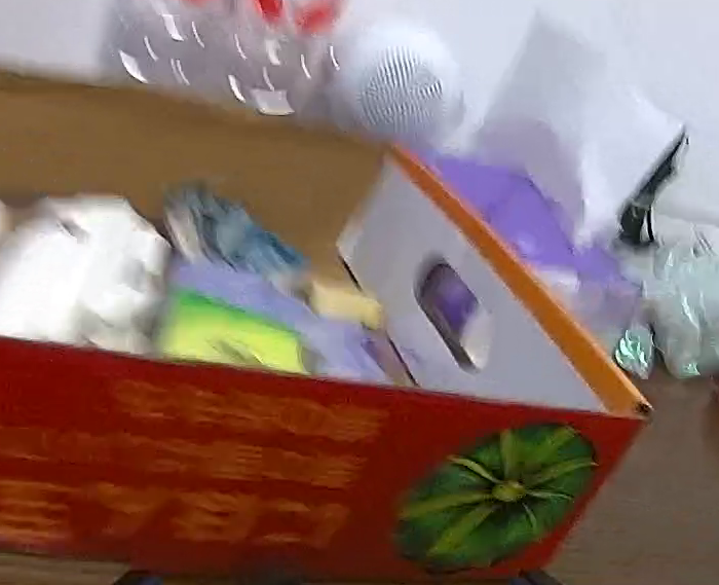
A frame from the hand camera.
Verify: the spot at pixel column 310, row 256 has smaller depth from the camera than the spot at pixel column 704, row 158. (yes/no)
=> yes
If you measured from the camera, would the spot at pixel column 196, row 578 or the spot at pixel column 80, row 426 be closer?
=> the spot at pixel column 80, row 426
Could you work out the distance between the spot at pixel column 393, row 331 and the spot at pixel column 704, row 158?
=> 14.9 inches
